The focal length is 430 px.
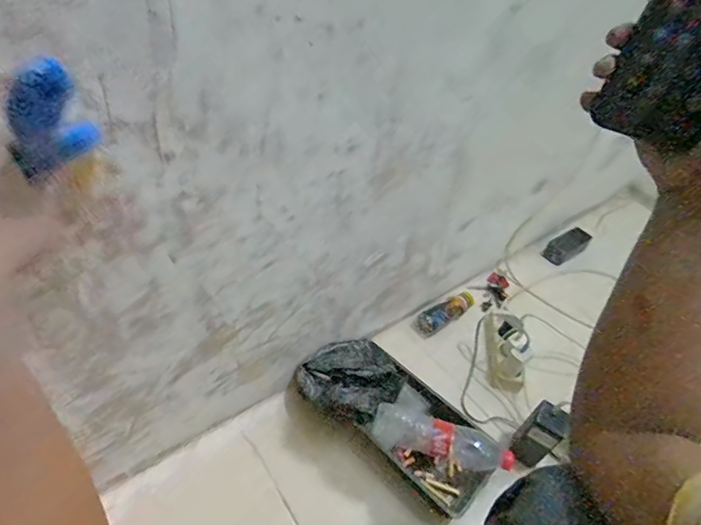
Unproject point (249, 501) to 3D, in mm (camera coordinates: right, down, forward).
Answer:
(-170, 403, 724)

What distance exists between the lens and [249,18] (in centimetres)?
38.0

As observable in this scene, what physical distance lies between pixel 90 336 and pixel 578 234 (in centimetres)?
112.4

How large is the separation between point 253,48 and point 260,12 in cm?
3.0

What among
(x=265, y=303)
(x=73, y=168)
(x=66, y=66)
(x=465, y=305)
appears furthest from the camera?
(x=465, y=305)

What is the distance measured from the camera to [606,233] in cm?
112.0

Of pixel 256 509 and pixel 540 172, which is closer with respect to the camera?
pixel 256 509

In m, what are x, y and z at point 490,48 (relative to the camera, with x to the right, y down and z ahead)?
(0.252, -0.387, 0.797)

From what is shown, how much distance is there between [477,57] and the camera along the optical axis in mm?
837

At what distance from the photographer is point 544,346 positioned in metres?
0.968

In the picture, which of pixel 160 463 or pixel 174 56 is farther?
pixel 160 463

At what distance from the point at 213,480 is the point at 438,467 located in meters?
0.396

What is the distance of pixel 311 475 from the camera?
0.782 meters

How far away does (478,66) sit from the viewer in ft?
2.802

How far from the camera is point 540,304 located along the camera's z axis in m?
1.115

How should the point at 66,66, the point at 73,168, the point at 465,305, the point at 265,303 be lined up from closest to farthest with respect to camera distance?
the point at 66,66 < the point at 73,168 < the point at 265,303 < the point at 465,305

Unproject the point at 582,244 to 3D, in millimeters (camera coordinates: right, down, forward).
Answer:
(606, -46, 1163)

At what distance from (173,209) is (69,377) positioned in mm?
240

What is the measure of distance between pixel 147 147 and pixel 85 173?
0.193ft

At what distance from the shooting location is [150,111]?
0.379 metres

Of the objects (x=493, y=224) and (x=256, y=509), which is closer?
(x=256, y=509)

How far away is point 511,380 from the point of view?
0.902m

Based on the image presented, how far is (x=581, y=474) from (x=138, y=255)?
48.1cm
